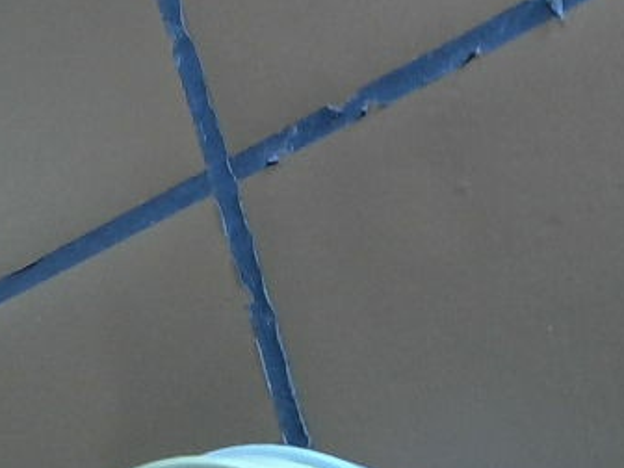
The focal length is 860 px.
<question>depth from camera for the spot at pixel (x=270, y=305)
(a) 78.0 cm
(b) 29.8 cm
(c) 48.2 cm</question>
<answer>b</answer>
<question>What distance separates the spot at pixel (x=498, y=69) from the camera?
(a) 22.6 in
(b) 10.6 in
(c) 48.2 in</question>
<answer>b</answer>
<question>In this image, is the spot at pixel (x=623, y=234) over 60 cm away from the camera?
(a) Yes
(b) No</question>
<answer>b</answer>
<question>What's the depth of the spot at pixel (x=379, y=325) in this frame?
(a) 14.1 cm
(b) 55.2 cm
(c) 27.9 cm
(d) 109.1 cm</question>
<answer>c</answer>
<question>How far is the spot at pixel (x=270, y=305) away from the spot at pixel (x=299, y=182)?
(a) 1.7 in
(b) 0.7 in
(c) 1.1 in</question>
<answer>a</answer>
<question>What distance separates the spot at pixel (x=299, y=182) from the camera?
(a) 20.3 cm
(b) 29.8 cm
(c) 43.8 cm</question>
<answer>b</answer>
